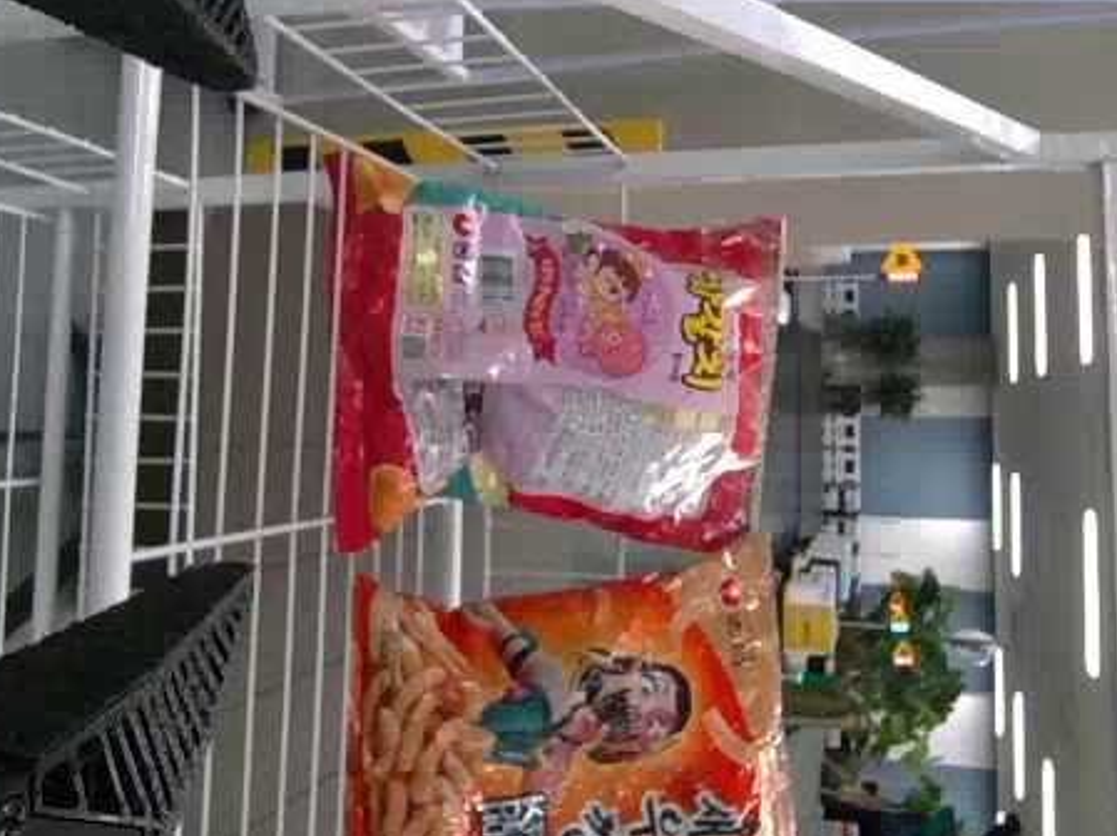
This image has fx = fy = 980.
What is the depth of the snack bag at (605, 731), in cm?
46.2
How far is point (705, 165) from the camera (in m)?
0.524
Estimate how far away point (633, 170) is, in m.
0.527
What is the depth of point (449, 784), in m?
0.438
